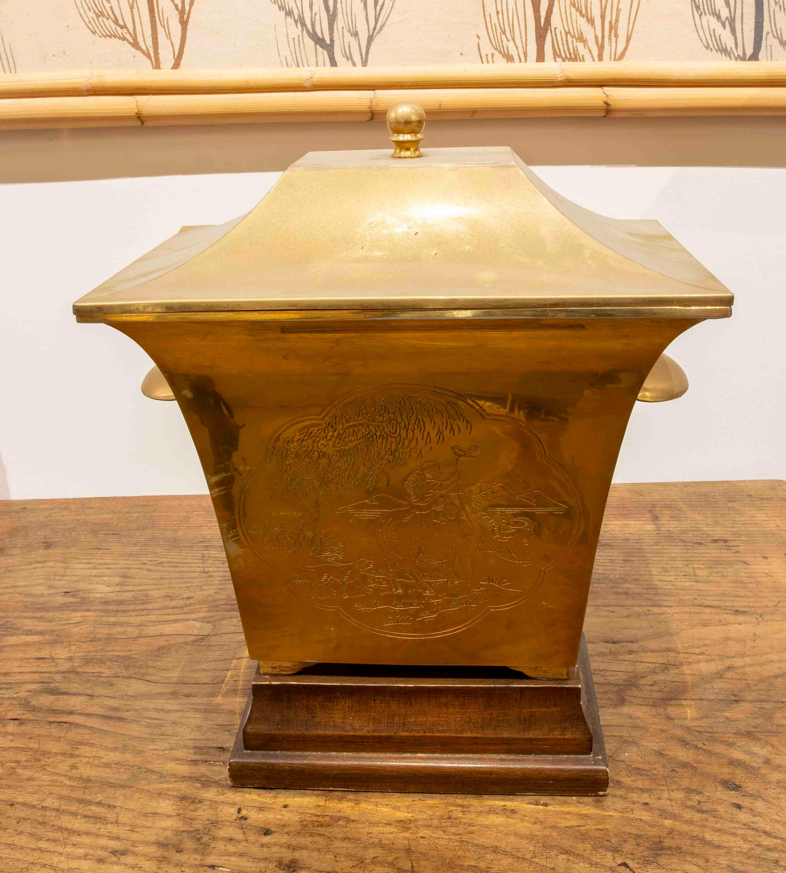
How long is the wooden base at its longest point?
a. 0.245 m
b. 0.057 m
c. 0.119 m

a

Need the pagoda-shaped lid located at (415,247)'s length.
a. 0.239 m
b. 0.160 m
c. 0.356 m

c

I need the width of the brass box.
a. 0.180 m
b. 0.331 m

b

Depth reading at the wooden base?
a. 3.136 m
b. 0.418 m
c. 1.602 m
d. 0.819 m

d

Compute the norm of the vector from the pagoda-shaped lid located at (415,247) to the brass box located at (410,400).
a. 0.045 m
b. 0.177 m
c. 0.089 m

c

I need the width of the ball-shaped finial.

0.023 m

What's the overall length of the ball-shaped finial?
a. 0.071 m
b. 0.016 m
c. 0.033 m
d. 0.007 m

c

